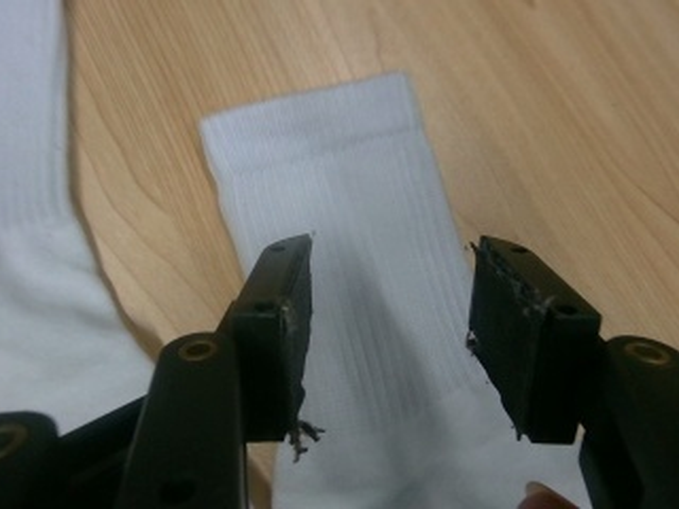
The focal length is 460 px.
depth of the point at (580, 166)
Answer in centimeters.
about 16.3 centimeters
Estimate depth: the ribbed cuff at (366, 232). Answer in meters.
about 0.150 meters
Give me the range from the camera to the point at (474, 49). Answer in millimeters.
about 167 millimeters
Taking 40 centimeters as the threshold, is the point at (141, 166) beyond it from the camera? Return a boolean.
false
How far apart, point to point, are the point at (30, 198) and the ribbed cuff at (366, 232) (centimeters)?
about 10.3 centimeters
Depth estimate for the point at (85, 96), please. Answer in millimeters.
about 150 millimeters
